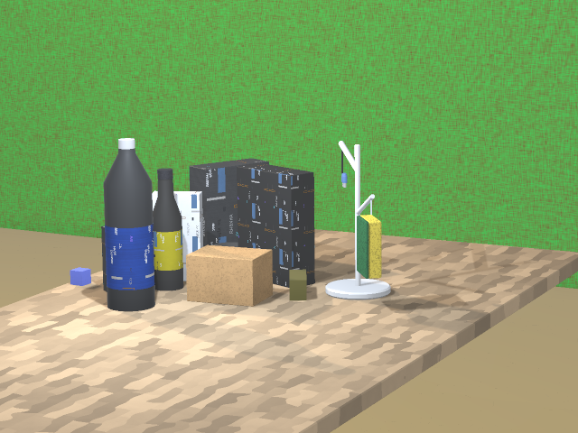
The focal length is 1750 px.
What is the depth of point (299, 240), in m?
3.357
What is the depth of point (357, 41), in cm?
662.1
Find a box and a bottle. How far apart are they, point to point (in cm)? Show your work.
Box: pixel (278, 216), depth ≈ 336.3 cm
Bottle: pixel (129, 233), depth ≈ 317.0 cm
Offset across the image ≈ 27.0 cm
Depth offset = 336.3 − 317.0 = 19.3 cm
Total distance = √(offset across the image² + depth offset²) = √(27.0² + 19.3²) = 33.2 cm
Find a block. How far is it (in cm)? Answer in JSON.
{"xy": [298, 284], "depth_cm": 326.0}
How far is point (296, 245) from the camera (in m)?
3.354
